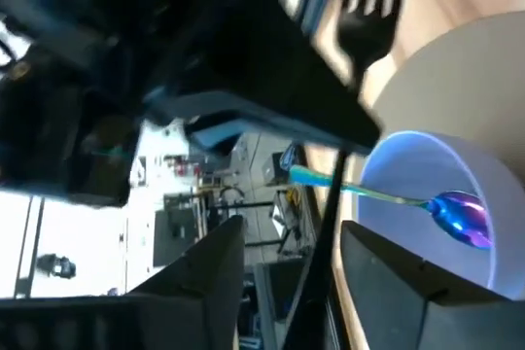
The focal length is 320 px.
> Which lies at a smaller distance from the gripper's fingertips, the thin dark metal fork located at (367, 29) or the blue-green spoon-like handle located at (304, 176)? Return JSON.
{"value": "thin dark metal fork"}
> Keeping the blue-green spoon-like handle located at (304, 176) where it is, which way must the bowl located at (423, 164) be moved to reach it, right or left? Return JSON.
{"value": "left"}
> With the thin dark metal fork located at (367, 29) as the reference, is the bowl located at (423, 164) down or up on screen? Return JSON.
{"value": "down"}
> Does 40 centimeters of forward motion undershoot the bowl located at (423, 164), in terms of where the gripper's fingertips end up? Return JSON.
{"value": false}
